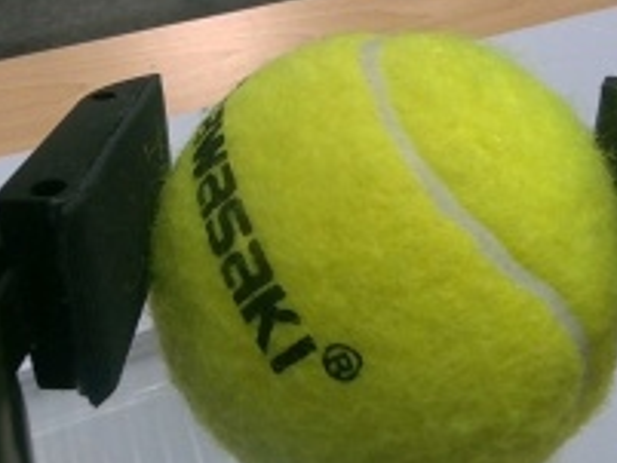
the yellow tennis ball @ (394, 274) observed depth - 8 cm
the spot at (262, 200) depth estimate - 9 cm
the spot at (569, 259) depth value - 8 cm
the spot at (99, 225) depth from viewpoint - 8 cm
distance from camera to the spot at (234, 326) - 9 cm
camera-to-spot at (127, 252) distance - 9 cm
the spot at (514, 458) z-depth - 8 cm
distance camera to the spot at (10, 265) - 8 cm
